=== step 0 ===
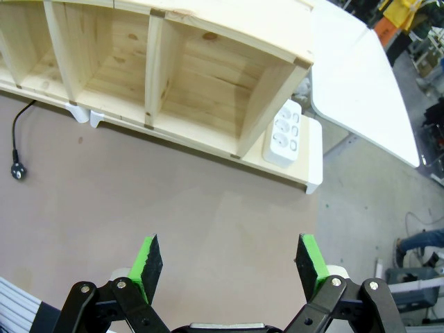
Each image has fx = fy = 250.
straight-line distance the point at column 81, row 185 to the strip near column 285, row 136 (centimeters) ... 45
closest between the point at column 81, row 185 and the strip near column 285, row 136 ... point at column 81, row 185
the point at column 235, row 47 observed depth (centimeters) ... 48
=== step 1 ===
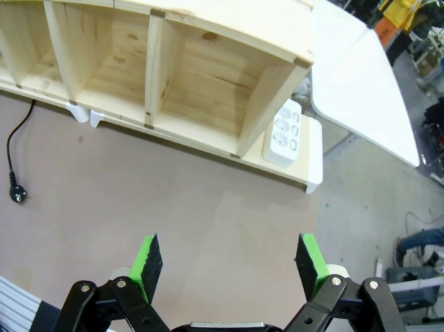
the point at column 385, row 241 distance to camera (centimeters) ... 175
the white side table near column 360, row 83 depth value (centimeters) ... 95
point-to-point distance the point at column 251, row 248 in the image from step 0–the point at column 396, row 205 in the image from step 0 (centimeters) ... 216
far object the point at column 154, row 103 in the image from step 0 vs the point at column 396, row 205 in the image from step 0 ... point at column 396, row 205 in the image from step 0
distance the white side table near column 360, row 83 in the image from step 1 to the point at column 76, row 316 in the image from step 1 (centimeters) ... 119
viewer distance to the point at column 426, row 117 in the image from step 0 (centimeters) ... 278
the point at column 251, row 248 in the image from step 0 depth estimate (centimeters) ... 52
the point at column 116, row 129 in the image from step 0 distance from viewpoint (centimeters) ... 54
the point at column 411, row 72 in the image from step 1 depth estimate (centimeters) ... 355
